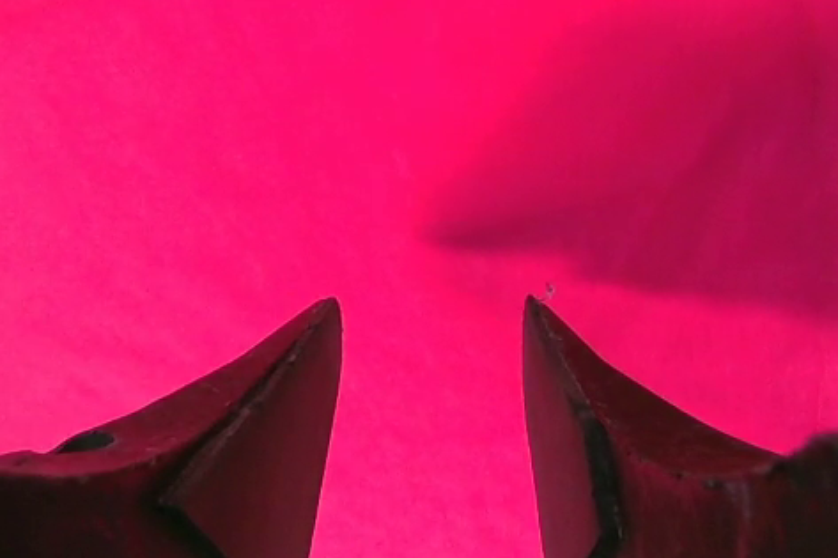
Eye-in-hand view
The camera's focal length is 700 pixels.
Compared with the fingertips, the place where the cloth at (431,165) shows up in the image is higher.
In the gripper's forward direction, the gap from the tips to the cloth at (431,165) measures 3.1 cm.
